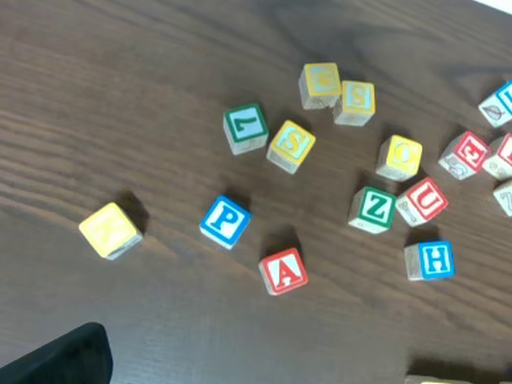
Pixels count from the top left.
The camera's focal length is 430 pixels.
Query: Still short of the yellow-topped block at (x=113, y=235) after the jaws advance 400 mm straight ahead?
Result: No.
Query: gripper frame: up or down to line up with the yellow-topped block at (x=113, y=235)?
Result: It's down in the gripper's frame.
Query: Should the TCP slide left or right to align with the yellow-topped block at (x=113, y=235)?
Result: Looks like left.
